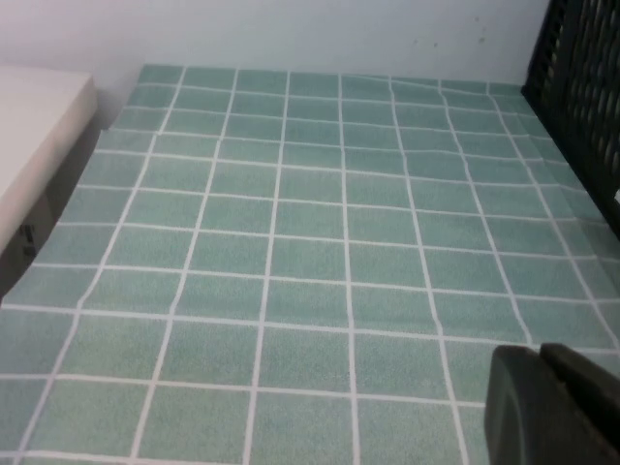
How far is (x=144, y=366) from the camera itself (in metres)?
0.29

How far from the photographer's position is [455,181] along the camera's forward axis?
44.5cm

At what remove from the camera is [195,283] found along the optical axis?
0.34 meters

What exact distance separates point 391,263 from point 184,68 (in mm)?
317

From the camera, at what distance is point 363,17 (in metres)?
0.54

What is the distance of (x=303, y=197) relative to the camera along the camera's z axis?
41.7 cm

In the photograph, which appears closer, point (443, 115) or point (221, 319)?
point (221, 319)

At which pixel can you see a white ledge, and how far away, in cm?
(39,136), 48.3 cm

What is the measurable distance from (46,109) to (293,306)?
0.32 meters

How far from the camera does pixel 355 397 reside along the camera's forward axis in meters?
0.29

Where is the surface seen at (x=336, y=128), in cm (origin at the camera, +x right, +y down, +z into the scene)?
(2.1, -9.3, 49.7)

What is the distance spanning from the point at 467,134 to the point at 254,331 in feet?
0.94

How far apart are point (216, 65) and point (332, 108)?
13.3cm

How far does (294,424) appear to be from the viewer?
0.901 ft

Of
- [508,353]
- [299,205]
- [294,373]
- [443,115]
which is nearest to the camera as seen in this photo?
[508,353]

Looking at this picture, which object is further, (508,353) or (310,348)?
(310,348)

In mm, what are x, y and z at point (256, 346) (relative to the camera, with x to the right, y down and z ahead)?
(-29, 57, 309)

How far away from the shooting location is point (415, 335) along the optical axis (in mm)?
322
